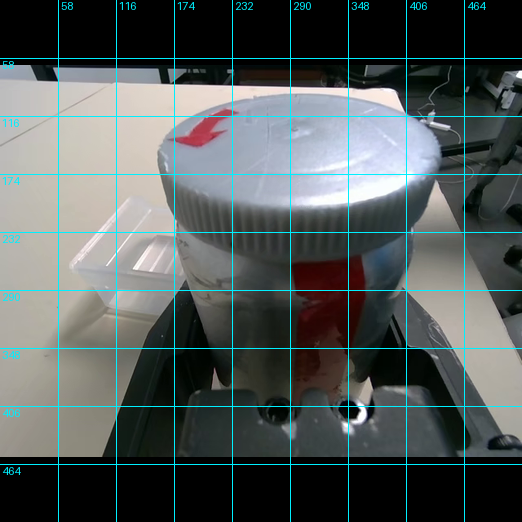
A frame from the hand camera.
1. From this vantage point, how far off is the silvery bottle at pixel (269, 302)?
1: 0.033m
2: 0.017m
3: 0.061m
3: 0.061m
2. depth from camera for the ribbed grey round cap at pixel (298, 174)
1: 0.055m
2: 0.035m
1: 0.055m
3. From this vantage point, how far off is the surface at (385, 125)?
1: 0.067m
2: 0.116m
1: 0.067m
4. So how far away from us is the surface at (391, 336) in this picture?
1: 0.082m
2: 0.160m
1: 0.082m
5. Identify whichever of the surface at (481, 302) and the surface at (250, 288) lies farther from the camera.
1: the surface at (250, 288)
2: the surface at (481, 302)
2: the surface at (481, 302)
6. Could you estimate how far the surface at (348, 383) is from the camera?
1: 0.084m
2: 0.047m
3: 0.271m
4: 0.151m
1: 0.084m
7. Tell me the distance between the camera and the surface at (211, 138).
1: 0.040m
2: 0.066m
2: 0.066m
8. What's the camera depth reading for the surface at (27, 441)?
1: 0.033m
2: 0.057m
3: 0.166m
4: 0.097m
3: 0.166m
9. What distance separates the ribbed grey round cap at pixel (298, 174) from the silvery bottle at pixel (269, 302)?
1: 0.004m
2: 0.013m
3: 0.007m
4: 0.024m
4: 0.024m
